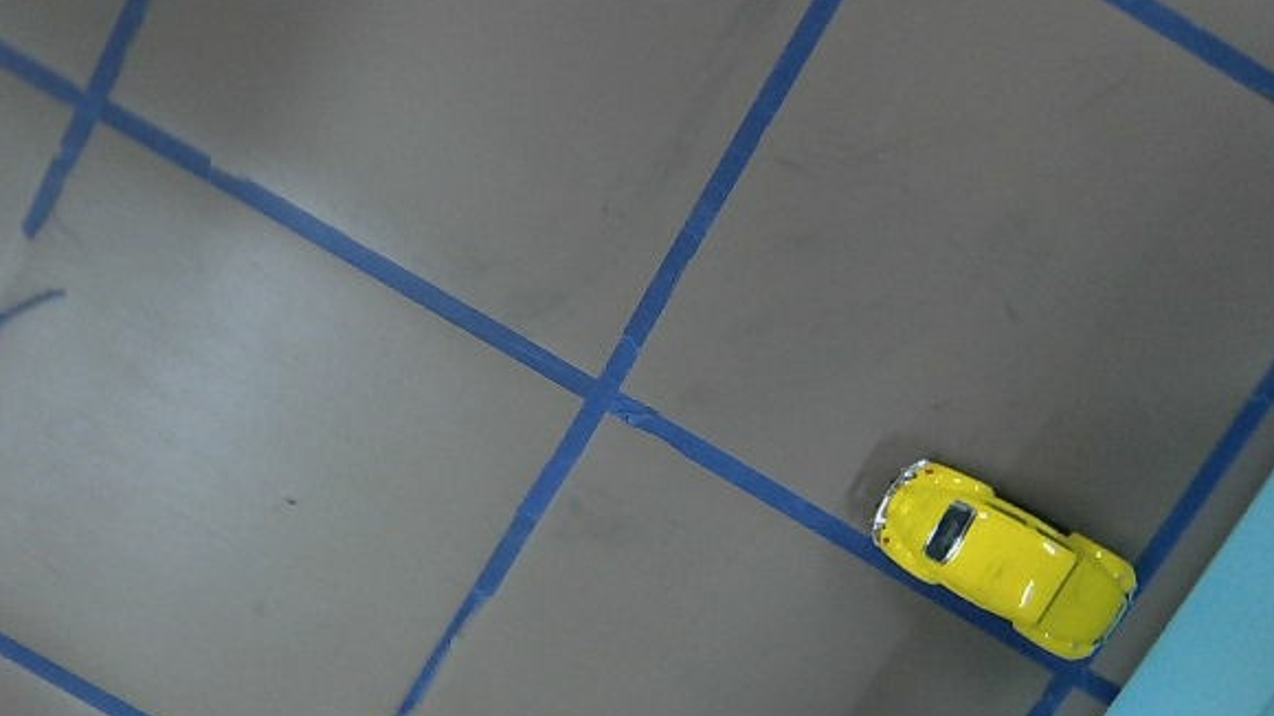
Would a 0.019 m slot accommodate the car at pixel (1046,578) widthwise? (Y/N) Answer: N
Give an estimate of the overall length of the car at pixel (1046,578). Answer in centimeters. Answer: About 10.7 cm
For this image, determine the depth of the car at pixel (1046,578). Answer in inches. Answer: About 15.9 in
